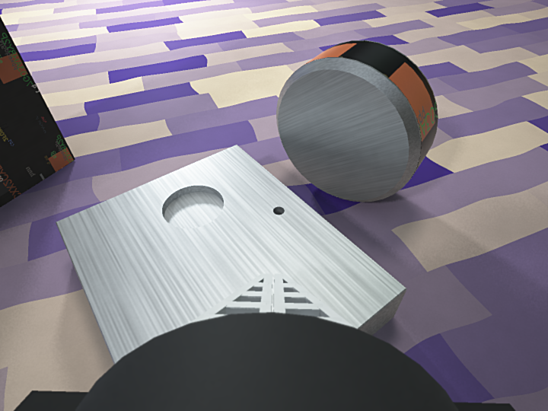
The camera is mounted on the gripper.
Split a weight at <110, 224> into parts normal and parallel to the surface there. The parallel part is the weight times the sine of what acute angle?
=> approx. 0°
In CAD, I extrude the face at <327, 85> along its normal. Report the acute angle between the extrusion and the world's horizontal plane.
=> approx. 0°
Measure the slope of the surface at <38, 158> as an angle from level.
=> approx. 90°
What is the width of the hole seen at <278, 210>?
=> approx. 0.6cm
